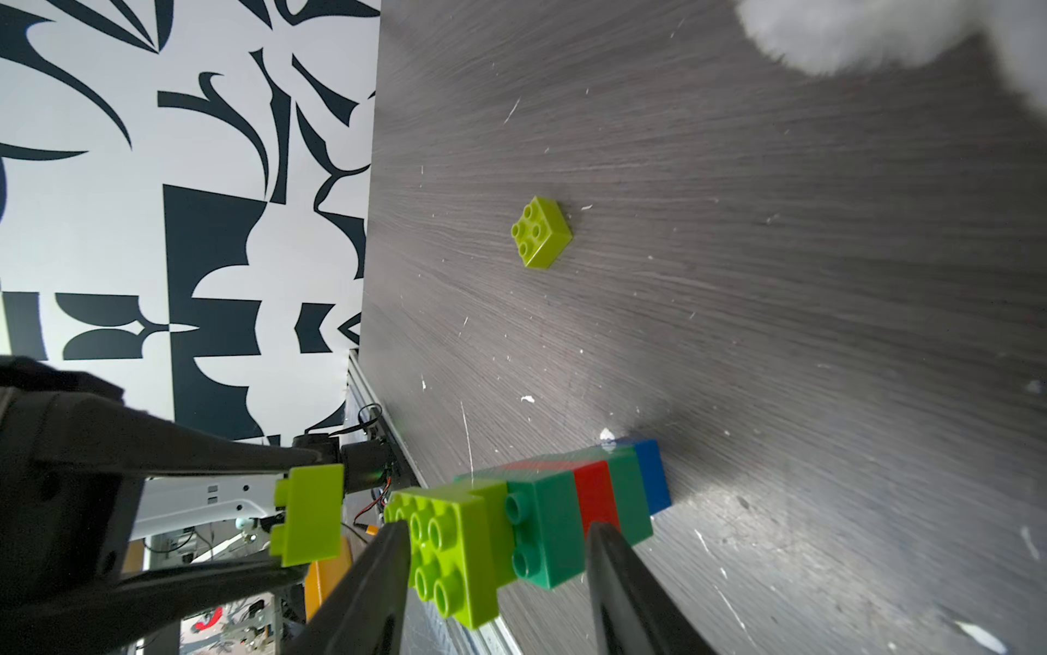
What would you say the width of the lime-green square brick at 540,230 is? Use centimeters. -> Somewhere near 3.7 centimeters.
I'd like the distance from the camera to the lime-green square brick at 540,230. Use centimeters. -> 23.8 centimeters.
